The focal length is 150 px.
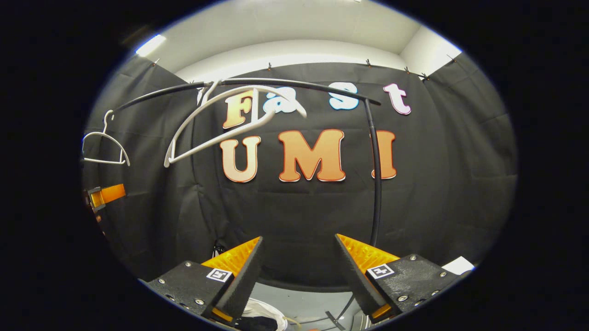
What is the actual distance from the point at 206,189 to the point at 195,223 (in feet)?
1.066

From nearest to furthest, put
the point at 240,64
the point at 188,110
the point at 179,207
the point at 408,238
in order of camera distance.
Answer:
the point at 408,238 < the point at 179,207 < the point at 188,110 < the point at 240,64

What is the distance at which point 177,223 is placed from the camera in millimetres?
762

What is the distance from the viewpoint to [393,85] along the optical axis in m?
0.752

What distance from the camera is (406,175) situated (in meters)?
0.710

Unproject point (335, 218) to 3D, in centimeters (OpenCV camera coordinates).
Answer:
(22.6, 31.7, 77.3)

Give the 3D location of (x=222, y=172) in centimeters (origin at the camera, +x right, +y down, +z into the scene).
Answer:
(-51.5, 2.6, 93.8)

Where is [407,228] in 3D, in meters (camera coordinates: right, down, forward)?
(0.724, 0.435, 0.682)

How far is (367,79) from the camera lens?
800 mm

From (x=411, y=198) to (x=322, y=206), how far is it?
22.61 inches

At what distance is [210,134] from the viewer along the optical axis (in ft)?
3.188

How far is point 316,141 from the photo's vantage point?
31.95 inches

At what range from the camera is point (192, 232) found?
0.827 metres

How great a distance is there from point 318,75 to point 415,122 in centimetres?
79.6

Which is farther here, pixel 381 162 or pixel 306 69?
pixel 306 69

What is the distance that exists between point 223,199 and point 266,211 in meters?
0.348

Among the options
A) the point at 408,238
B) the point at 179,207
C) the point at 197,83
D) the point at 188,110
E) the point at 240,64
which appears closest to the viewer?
the point at 197,83

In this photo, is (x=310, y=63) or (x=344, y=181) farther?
(x=310, y=63)

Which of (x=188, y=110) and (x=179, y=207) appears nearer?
(x=179, y=207)

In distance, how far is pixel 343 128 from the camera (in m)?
0.791

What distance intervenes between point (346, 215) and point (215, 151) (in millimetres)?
995

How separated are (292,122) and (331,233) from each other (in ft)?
2.579

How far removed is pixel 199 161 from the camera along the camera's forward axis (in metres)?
0.920
